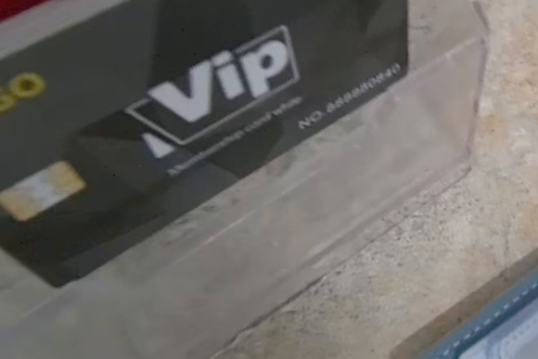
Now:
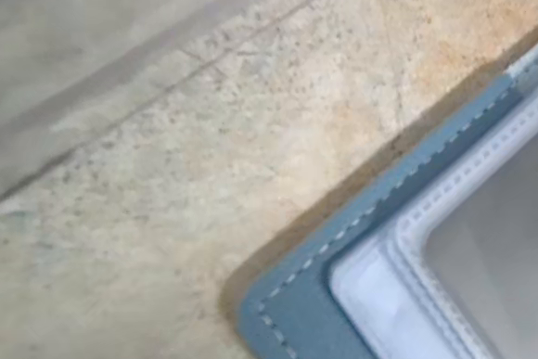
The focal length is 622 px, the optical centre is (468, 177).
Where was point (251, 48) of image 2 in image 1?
[418, 213]
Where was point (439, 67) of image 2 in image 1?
[533, 221]
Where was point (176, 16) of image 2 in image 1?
[378, 196]
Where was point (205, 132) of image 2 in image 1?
[390, 265]
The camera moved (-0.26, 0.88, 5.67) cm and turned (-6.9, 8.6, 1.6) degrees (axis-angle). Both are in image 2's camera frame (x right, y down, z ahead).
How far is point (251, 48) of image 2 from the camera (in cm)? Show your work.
In image 1: (418, 213)
Lens distortion: small, but non-square pixels can throw off triangulation
Estimated depth ≈ 9.5 cm
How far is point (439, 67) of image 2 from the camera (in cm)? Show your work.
In image 1: (533, 221)
Lens distortion: small, but non-square pixels can throw off triangulation
Estimated depth ≈ 10.8 cm
